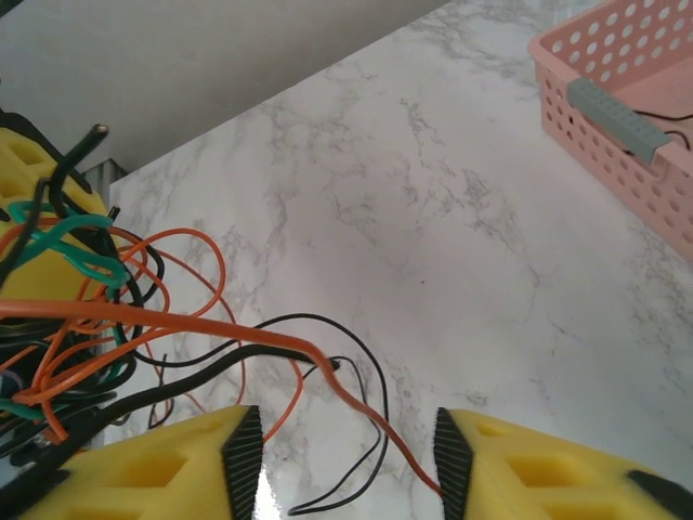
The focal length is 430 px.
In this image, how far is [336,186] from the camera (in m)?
0.422

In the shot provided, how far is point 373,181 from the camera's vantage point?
16.09 inches

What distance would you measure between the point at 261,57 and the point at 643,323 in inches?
21.34

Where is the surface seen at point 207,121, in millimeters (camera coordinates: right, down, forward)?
(-202, -205, 616)

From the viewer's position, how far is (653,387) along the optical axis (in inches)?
9.41

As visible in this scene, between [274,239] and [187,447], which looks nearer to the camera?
[187,447]

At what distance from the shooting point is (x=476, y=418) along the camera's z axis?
0.082 meters

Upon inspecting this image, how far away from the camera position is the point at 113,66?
528mm

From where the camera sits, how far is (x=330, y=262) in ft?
1.208

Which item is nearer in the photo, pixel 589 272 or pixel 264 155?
pixel 589 272

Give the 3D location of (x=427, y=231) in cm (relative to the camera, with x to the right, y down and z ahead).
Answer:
(6.7, -2.7, 35.4)

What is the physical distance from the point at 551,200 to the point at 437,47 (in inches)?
10.87

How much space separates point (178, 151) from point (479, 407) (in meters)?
0.488

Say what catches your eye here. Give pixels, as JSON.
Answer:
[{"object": "orange wire", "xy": [218, 328]}]

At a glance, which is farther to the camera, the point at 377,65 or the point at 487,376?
the point at 377,65

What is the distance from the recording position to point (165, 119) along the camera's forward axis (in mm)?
595

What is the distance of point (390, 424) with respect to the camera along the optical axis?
0.275 metres

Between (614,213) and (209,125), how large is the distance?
0.529m
